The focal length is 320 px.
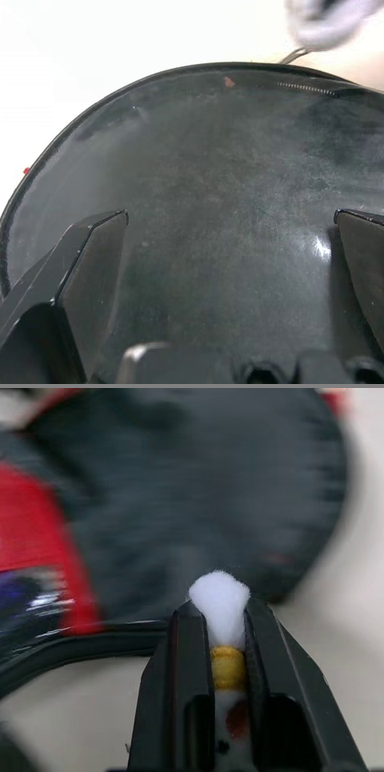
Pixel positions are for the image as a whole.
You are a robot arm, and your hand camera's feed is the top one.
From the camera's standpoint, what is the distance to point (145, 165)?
0.14 metres

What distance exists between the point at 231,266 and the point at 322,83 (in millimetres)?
102

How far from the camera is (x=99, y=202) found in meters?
0.13

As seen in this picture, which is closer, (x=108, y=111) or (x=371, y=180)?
(x=371, y=180)

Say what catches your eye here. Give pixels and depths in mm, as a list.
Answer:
- black fabric (215, 161): 134 mm

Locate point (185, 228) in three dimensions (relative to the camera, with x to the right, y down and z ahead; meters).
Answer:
(-0.002, 0.013, 0.115)

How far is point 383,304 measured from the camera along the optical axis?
0.07 m

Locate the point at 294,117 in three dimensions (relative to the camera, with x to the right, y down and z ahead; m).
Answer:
(0.047, -0.034, 0.143)

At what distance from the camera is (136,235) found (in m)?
0.12

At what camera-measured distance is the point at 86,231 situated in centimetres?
7.7

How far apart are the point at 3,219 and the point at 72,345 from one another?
0.08 m

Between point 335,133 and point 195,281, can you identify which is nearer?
point 195,281

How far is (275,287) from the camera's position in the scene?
3.84 inches

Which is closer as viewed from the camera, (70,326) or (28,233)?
(70,326)

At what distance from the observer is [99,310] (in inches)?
2.97

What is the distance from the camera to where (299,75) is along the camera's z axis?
0.504 feet

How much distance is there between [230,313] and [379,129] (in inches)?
3.97
